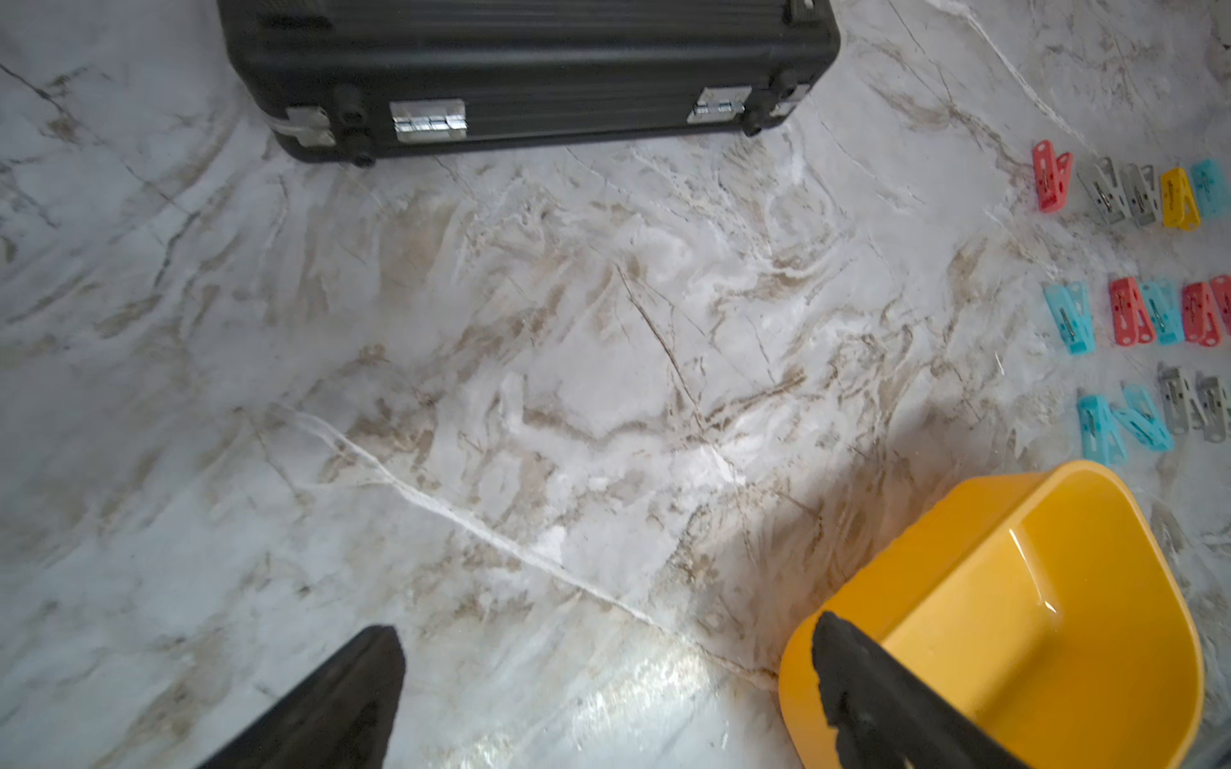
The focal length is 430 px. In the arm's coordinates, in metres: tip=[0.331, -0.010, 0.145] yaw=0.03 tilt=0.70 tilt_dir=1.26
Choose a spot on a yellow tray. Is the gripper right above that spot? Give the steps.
Yellow tray: at (1023, 602)
Where the gripper would land: (539, 554)
Error right in the picture ≈ 0.342 m
Error up in the picture ≈ -0.044 m
Picture right, in the arm's axes = (cos(yaw), sin(yaw)) = (cos(0.03), sin(0.03)) = (1.000, 0.030)
Picture up, in the arm's axes = (-sin(yaw), cos(yaw)) = (-0.030, 1.000)
Move = error right * picture right + error up * picture up = 0.342 * (1.000, 0.030) + (-0.044) * (-0.030, 1.000) = (0.343, -0.034) m
New position = tip + move = (0.331, -0.010) + (0.343, -0.034) = (0.674, -0.044) m
Length of the move = sqrt(0.343^2 + (-0.034)^2) = 0.345 m
Lined up (within 0.02 m)? 0.345 >= 0.02, so no
